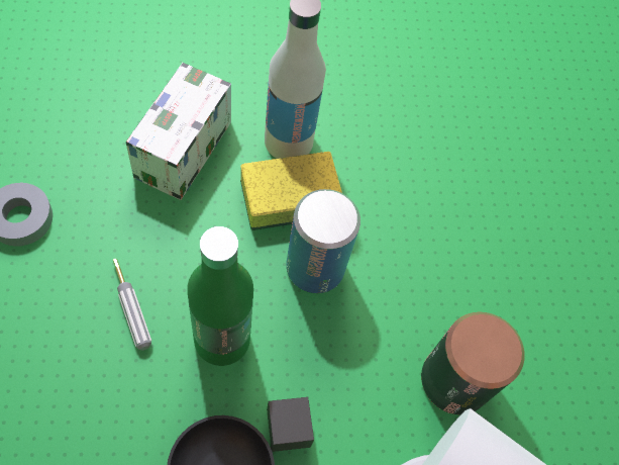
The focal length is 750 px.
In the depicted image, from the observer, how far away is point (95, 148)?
889 millimetres

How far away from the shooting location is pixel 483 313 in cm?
72.1

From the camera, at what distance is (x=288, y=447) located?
2.426 feet

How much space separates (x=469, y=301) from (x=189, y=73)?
407 millimetres

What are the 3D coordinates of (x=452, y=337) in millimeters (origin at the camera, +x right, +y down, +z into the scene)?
(133, 97, 706)

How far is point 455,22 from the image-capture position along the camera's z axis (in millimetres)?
1029

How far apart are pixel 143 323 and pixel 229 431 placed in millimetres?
144

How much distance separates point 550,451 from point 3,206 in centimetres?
63.8

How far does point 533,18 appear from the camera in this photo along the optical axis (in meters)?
1.045

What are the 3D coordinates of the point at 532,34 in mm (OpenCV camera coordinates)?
(302, -267, 1032)

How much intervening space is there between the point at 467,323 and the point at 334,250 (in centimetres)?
14.2

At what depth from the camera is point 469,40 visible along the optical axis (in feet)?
3.336

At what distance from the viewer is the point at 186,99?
0.838m

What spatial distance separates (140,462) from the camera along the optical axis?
73.3 centimetres

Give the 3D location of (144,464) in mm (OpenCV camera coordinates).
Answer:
(-161, 227, 733)

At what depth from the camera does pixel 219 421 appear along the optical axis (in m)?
0.737
